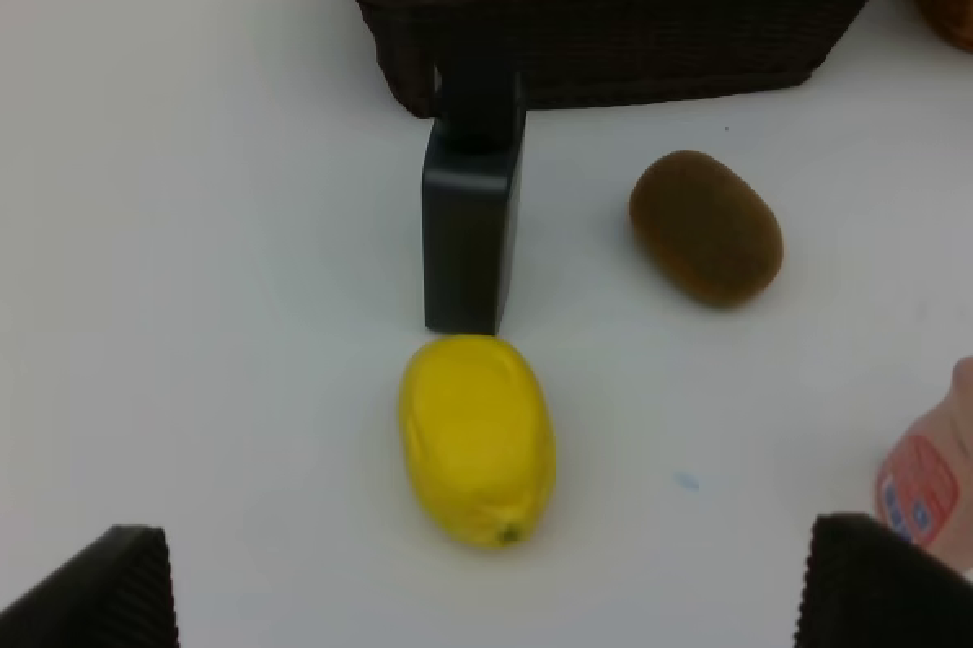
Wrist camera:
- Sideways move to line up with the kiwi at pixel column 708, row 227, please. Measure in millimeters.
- right 113 millimeters
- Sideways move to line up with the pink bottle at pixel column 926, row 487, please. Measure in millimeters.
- right 165 millimeters
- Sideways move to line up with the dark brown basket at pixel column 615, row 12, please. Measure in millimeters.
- right 72 millimeters
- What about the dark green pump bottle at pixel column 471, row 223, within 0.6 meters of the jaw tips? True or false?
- true
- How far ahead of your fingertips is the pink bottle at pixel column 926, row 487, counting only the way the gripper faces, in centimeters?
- ~20.2 centimeters
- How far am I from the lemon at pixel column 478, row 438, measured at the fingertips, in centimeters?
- ~24.0 centimeters
